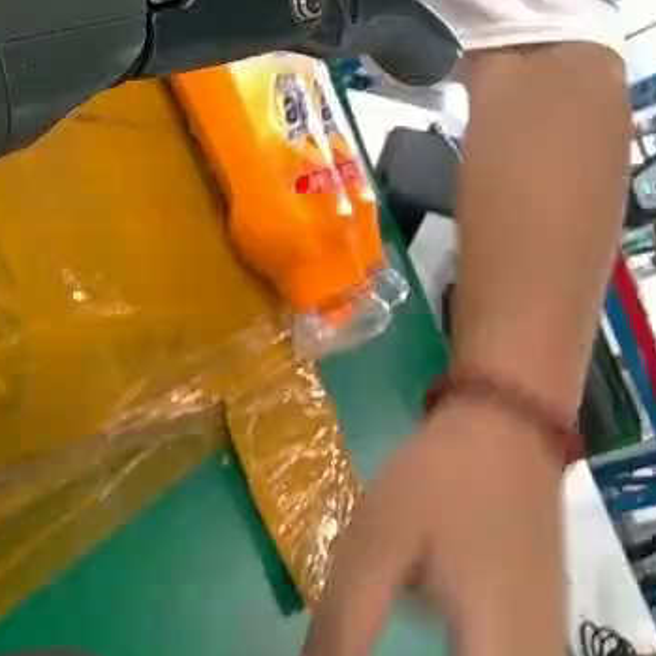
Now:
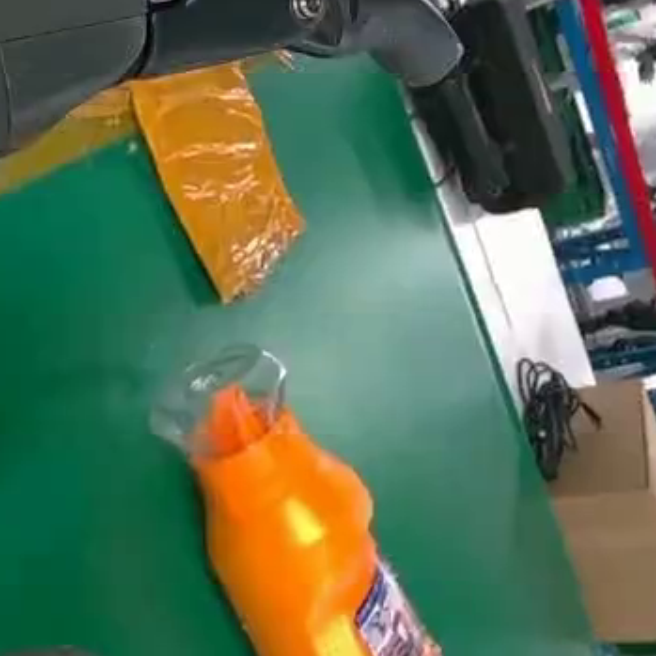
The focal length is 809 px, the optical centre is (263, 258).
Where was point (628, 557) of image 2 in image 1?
out of view
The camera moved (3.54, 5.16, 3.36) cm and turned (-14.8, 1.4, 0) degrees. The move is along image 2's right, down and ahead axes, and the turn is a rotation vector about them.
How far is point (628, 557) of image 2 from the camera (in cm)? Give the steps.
Match in image 1: out of view, so can't triangulate
Depth by eye ~ 91.0 cm
